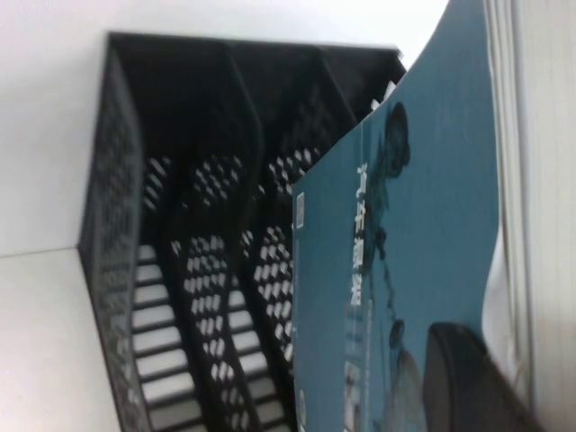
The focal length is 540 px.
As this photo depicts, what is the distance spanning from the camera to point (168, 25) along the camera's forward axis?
371 mm

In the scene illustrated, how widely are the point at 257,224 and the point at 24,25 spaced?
0.849 feet

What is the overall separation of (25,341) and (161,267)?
14.8 cm

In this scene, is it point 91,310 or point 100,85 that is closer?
point 100,85

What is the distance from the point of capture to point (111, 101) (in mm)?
376

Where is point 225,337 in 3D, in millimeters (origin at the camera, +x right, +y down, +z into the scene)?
(-54, 105, 499)

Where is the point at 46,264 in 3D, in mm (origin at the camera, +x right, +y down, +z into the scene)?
(-249, 43, 574)

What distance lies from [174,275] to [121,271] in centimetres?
15.7

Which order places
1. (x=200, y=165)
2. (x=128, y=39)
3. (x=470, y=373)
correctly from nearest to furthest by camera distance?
1. (x=470, y=373)
2. (x=128, y=39)
3. (x=200, y=165)

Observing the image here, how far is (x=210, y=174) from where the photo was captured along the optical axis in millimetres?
464

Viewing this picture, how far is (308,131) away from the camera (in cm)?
44.3

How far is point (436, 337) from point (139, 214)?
0.280m

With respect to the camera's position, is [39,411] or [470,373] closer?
[470,373]

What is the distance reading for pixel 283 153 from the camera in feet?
1.550

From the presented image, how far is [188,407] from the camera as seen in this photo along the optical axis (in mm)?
524

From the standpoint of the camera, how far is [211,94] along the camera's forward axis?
1.419 feet

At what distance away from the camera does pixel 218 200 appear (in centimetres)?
45.9
